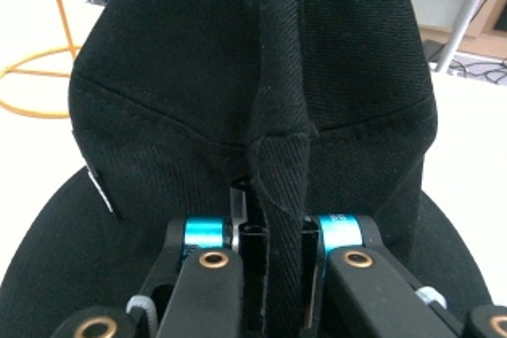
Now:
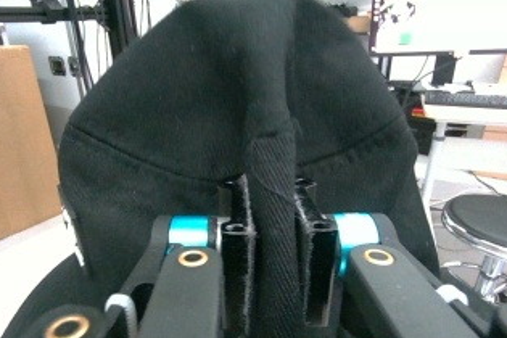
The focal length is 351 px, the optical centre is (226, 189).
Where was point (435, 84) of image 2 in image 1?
out of view
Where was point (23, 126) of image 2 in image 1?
out of view
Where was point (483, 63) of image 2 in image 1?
out of view
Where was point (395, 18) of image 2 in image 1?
out of view
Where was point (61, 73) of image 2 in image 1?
out of view
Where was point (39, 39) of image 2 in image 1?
out of view
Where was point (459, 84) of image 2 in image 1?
out of view
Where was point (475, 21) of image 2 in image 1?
out of view
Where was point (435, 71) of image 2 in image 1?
out of view
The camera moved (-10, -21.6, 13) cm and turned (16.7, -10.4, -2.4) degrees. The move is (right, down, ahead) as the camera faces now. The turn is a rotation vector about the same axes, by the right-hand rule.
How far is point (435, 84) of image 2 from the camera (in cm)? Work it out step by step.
In image 1: out of view, so can't triangulate
Estimated depth ≈ 152.1 cm
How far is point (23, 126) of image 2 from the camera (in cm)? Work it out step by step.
In image 1: out of view, so can't triangulate
Estimated depth ≈ 181.6 cm
